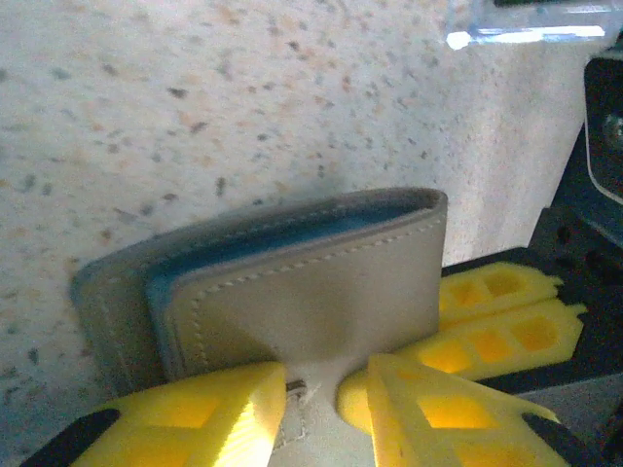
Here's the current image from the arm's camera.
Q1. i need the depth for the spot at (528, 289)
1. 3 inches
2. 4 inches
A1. 2

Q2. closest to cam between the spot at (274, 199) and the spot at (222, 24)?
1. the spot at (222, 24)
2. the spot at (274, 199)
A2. 1

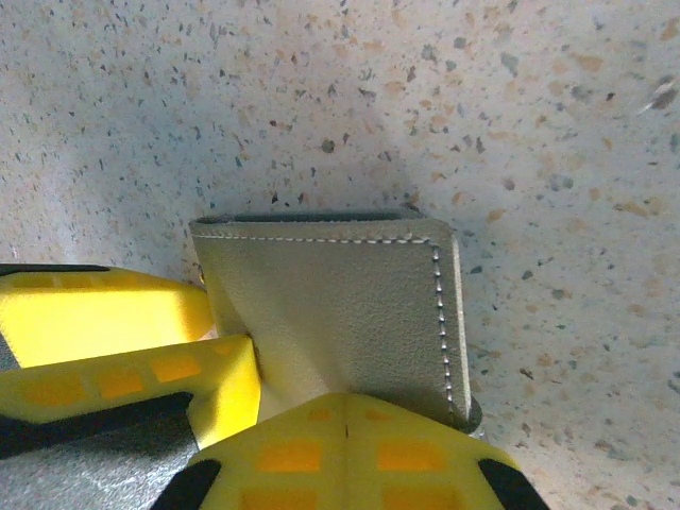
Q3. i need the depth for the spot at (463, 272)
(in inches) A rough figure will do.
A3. 4 inches

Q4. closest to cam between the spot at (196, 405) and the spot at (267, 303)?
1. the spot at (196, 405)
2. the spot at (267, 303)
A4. 1

